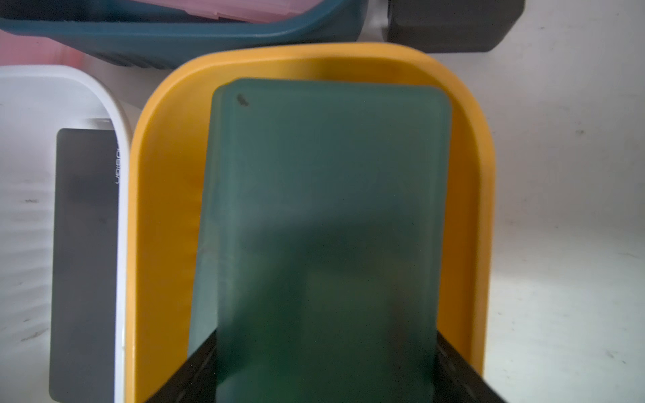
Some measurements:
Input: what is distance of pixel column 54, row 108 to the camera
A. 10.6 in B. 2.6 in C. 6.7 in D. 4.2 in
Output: C.
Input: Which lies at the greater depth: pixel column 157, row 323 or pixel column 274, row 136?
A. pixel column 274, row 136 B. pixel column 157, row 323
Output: B.
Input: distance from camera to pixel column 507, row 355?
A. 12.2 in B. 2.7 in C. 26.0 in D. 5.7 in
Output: D.
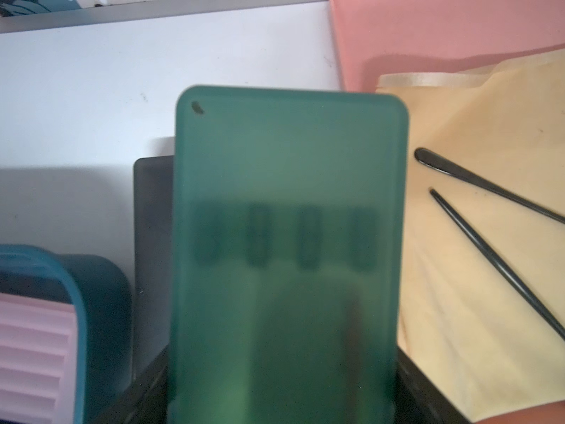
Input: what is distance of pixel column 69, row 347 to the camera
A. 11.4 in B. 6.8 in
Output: B.
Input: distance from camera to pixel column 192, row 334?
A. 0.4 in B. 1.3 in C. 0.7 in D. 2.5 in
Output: D.
